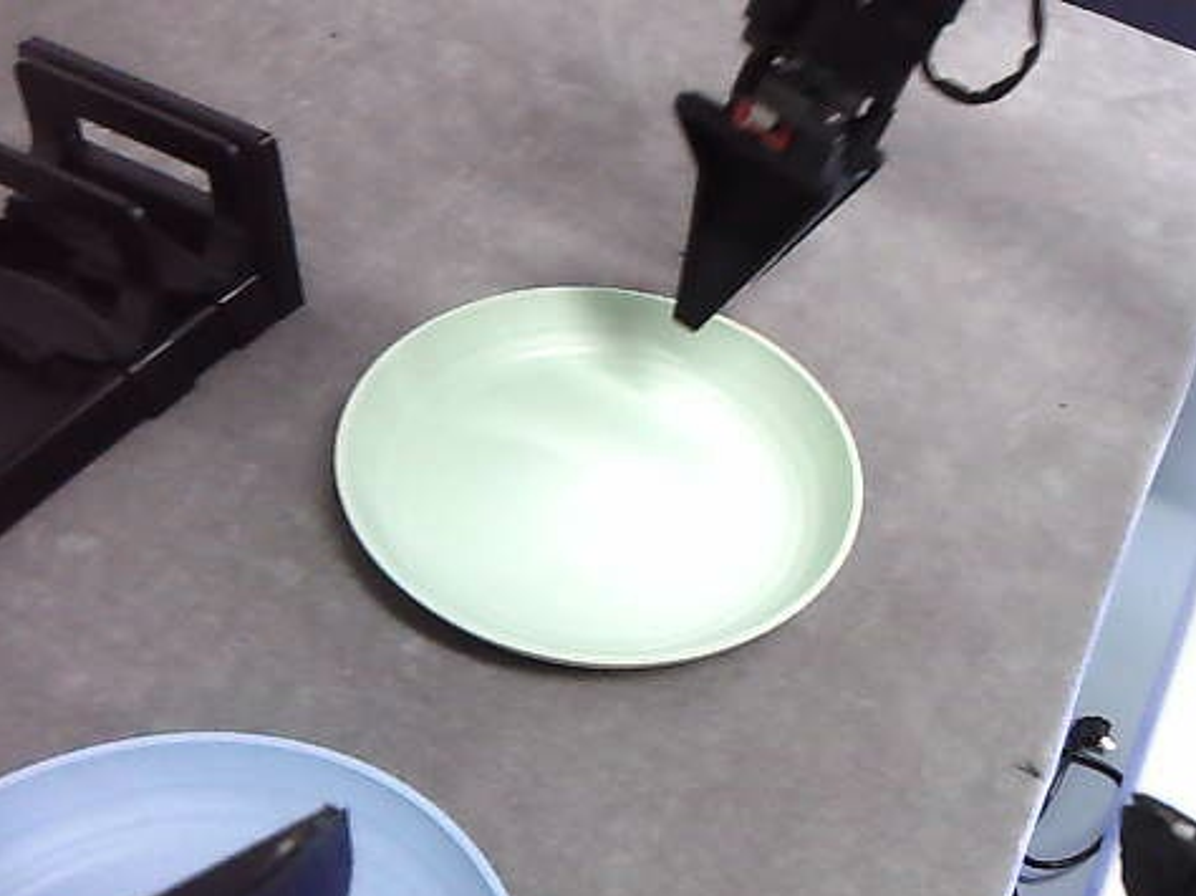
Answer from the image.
Should a rope on the long black plate rack seen at (x=64, y=241) be pulled rightwards to centre it in the frame?
A. yes
B. no
A
To drag the long black plate rack seen at (x=64, y=241) toward the middle of the image, which side of it do you hold, right or left?
A. right
B. left
A
